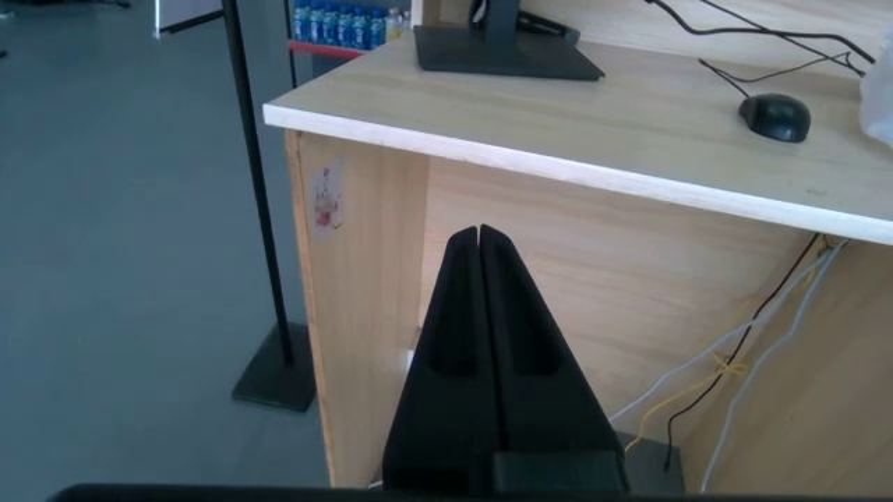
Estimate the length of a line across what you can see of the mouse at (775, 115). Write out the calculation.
Actual span ≈ 6.9 cm
Edge pixels: (740, 106), (809, 125)
Apparent span = √((809 − 740)² + (125 − 106)²) = 72 px
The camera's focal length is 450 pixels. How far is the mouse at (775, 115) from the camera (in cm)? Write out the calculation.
Depth = focal length × actual span / apparent span = 450 × 6.9 / 72 = 43.1 cm
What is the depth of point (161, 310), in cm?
138.0
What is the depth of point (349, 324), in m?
0.655
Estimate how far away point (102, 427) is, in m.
1.099
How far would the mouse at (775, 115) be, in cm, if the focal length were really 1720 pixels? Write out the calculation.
Depth = focal length × actual span / apparent span = 1720 × 6.9 / 72 = 164.8 cm
